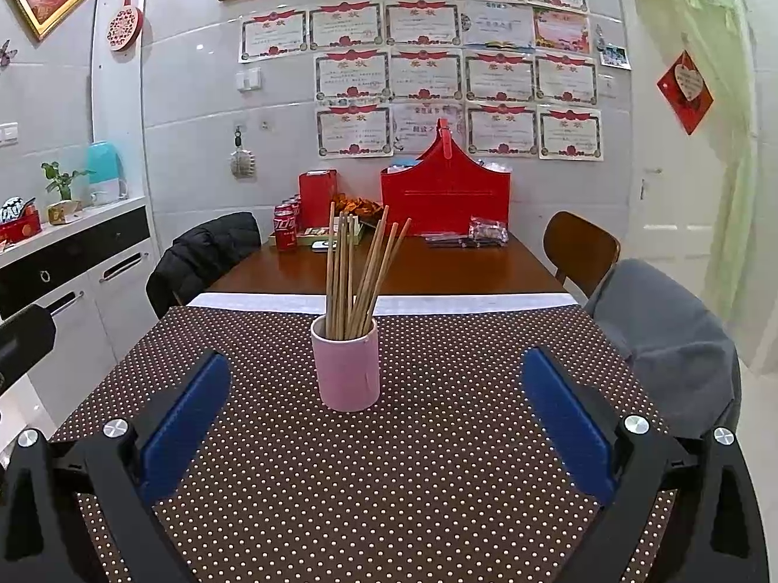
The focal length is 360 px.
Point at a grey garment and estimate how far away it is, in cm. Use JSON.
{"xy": [677, 348], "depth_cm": 42.1}
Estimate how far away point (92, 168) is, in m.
1.199
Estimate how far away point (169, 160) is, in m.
1.355
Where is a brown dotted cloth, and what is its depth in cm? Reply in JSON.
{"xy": [432, 510], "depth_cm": 28.1}
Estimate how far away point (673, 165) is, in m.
1.239
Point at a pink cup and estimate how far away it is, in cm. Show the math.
Pixel: (347, 367)
Edge pixels: (315, 364), (378, 361)
Apparent span = √((378 - 315)² + (364 - 361)²) = 63 px
Actual span ≈ 7.7 cm
Depth = focal length · actual span / apparent span = 360 · 7.7 / 63 = 44.0 cm
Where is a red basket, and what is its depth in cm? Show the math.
Pixel: (448, 188)
Edge pixels: (381, 177), (510, 175)
Apparent span = √((510 - 381)² + (177 - 175)²) = 129 px
Actual span ≈ 40.8 cm
Depth = focal length · actual span / apparent span = 360 · 40.8 / 129 = 113.9 cm
